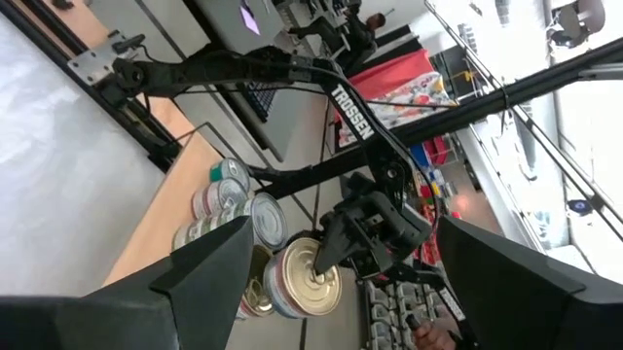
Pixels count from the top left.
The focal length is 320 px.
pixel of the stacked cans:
(219, 198)
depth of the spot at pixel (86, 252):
52.3 cm.
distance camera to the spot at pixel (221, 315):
8.1 cm.
